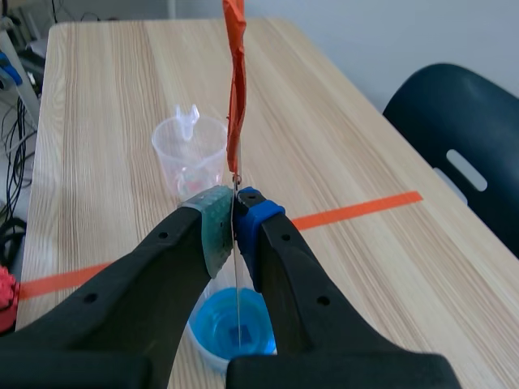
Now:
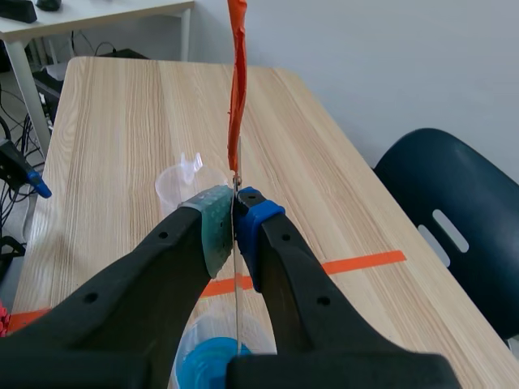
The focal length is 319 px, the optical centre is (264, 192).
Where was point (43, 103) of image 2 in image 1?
[33, 83]
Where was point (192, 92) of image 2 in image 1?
[183, 50]
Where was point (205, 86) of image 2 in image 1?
[196, 42]
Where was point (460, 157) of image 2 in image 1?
[474, 91]
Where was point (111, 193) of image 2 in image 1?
[109, 157]
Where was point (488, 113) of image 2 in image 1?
[503, 42]
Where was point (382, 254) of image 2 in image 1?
[397, 196]
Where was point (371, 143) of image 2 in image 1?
[376, 91]
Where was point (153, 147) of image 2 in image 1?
[148, 107]
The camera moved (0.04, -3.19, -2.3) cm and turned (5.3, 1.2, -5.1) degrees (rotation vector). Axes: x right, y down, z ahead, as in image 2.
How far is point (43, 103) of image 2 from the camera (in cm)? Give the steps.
In image 1: (33, 83)
Lens distortion: small
Corrected for the turn = (33, 83) rotated by (-5.3, -1.2, 5.1) degrees = (39, 94)
Parallax in y = 94 - 103 = -9 px, too small to triangulate
Estimated depth: about 121.3 cm
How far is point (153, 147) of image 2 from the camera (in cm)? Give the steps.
In image 1: (148, 107)
Lens distortion: small
Corrected for the turn = (148, 107) rotated by (-5.3, -1.2, 5.1) degrees = (150, 127)
Parallax in y = 127 - 147 = -20 px
Pixels from centre = 127 - 192 = -65 px
Depth = (focal length * move down - pixels from centre * move ahead) / parallax = (319 * (-3.19) - (-65) * (-2.3)) / (-20) = (-1017.61 - 149.5) / (-20) = -1167.11 / (-20) = 58.4 cm
